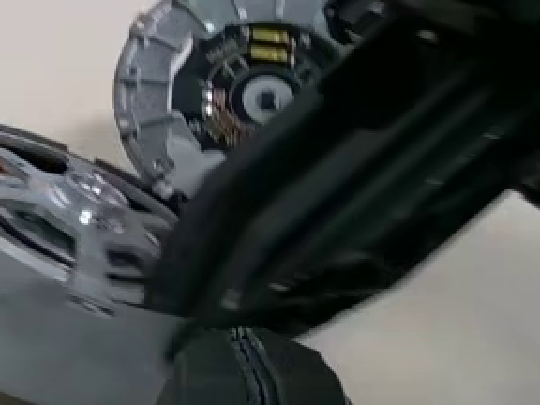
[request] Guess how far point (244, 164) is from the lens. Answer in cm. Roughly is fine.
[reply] It's about 13 centimeters away.
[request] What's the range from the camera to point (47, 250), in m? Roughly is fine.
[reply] Approximately 0.13 meters.
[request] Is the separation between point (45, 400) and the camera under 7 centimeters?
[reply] No
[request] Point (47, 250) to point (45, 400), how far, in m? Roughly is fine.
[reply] About 0.03 meters.
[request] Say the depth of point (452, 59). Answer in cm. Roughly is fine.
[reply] Close to 12 centimeters.
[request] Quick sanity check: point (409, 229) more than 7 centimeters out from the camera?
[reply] Yes
